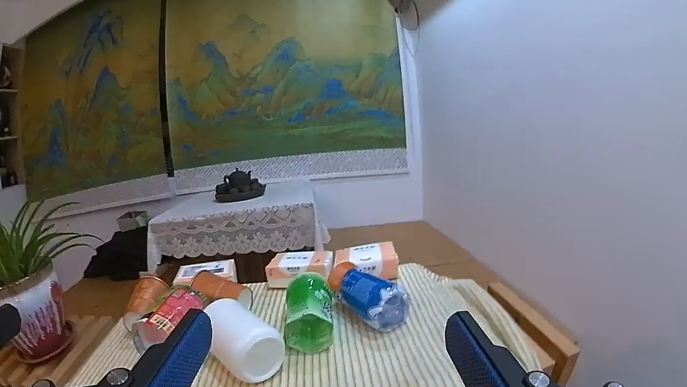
The green bottle is how far from the camera?

36.0cm

Width of the green bottle please.

5.5cm

If you stretched a string from the white cup at pixel x=246, y=343 straight to the green bottle at pixel x=310, y=327, how long would it be?

8.9cm

Please report the distance between the lens and the white cup at pixel x=246, y=343.

29.9cm

